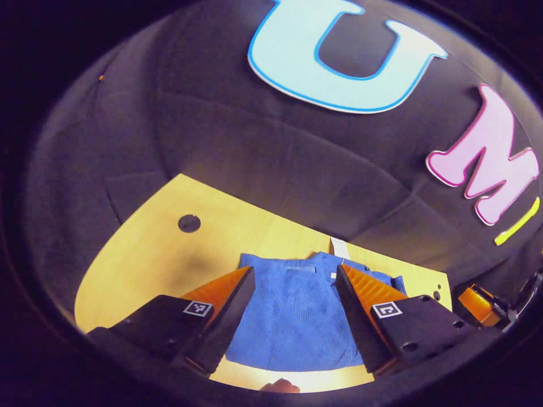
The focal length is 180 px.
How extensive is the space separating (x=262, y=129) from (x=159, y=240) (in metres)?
0.36

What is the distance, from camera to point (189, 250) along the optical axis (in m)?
0.37

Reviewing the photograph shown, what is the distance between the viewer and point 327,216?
458 mm

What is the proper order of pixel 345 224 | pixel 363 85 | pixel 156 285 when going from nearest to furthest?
pixel 363 85
pixel 156 285
pixel 345 224

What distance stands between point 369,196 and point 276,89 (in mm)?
318

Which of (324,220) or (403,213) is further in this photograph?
(324,220)

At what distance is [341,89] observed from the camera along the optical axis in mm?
218

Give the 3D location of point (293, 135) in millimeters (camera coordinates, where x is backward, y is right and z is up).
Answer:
(-321, 39, 146)

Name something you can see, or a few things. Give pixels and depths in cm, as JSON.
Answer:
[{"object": "wooden table", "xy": [153, 249], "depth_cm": 33.6}, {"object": "blue garment", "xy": [295, 316], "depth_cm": 29.2}, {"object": "small white tag", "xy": [339, 247], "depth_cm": 47.3}]

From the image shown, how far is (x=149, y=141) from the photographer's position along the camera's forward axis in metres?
0.44

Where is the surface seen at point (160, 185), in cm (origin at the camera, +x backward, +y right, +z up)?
(-59.3, -42.3, 8.0)

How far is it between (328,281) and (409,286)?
320 mm

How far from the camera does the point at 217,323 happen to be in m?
0.07

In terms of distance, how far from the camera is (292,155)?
35.4cm

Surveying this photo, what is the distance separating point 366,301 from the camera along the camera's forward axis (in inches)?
3.11

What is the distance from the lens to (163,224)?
39.4 centimetres

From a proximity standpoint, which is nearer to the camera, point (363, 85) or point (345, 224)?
point (363, 85)

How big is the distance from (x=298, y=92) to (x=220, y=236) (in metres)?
0.38
